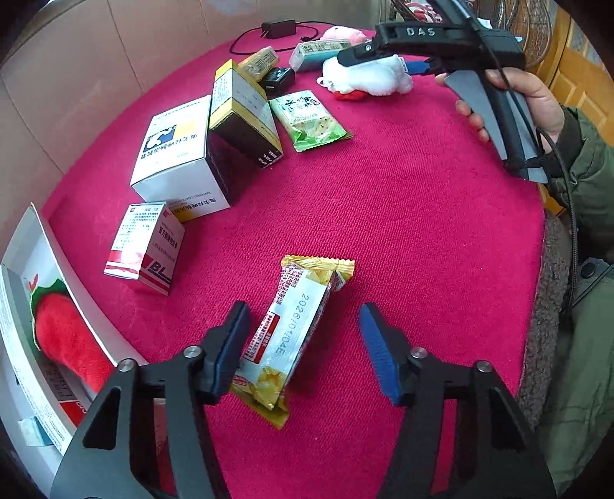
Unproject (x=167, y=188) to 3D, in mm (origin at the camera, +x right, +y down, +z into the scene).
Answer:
(-81, -38, 121)

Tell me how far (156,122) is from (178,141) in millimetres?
49

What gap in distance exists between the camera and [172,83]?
278 millimetres

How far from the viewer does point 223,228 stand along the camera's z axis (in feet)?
0.493

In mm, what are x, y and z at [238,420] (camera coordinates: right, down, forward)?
(-35, 91, 100)

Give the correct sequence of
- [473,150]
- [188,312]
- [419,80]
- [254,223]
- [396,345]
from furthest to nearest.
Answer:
1. [419,80]
2. [473,150]
3. [254,223]
4. [188,312]
5. [396,345]

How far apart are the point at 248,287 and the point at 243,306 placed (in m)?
0.026

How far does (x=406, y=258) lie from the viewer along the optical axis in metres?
0.137

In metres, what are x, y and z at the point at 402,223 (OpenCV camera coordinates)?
(0.066, -0.018, 0.147)

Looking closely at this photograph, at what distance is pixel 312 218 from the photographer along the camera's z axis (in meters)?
0.151

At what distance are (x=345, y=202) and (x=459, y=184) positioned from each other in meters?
0.106

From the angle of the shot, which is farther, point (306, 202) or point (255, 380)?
point (306, 202)

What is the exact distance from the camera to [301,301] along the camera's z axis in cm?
10.4

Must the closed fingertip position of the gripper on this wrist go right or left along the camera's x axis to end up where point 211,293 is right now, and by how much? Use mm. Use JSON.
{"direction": "left", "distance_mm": 54}

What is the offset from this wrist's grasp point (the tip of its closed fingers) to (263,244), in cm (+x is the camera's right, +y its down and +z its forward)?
(-2.5, -3.9, 1.4)

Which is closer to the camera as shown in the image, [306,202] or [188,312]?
[188,312]

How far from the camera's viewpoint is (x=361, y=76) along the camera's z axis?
0.168 m

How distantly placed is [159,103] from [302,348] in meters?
0.364

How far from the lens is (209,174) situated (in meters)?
0.123

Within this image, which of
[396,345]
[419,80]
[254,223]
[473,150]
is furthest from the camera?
[419,80]

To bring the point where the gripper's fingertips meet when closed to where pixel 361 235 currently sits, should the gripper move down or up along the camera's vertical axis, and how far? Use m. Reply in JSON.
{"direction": "up", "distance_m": 0.045}

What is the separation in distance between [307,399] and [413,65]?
1.062 ft

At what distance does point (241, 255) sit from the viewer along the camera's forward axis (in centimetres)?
14.1

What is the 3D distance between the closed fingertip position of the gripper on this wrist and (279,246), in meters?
0.043

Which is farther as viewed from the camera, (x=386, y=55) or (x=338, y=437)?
(x=386, y=55)

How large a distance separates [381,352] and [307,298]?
0.040m

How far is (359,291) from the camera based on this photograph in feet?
0.426
